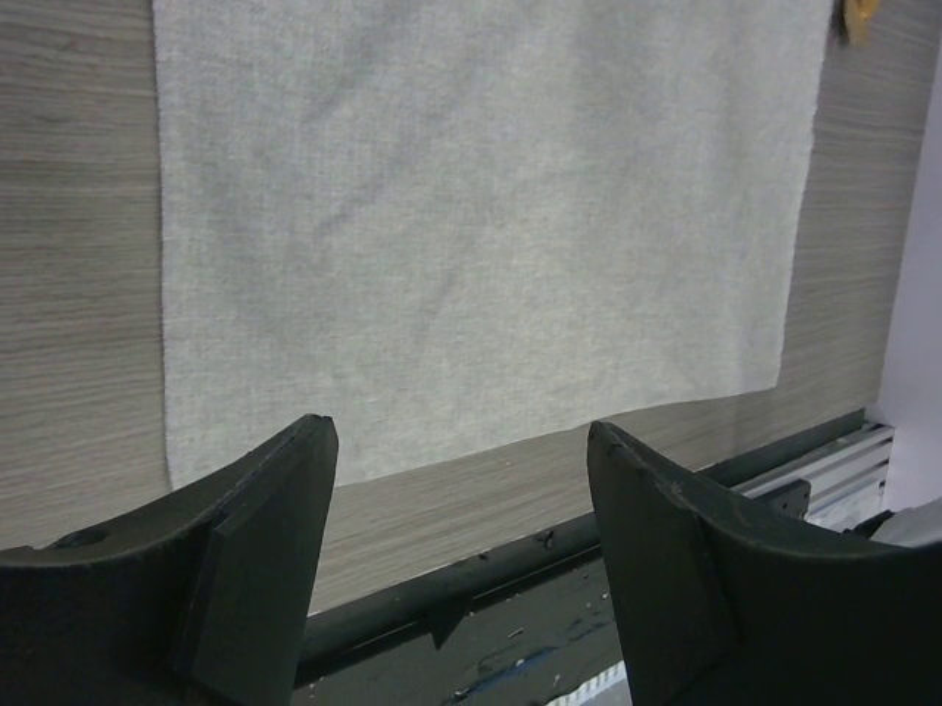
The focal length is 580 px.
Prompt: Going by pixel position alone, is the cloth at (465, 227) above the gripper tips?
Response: Yes.

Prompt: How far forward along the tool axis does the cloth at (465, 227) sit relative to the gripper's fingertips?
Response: Roughly 0.176 metres ahead of the tips.

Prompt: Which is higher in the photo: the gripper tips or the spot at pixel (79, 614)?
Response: In the photo, the gripper tips appear higher than the spot at pixel (79, 614).

